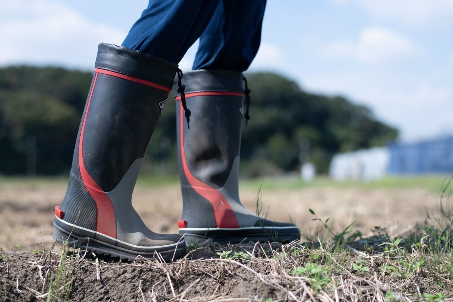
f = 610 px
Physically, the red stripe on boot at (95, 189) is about 32 centimeters in length.
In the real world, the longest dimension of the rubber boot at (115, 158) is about 41 centimeters.
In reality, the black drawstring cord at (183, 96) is 1 centimeter wide.
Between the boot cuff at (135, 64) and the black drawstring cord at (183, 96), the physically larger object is the boot cuff.
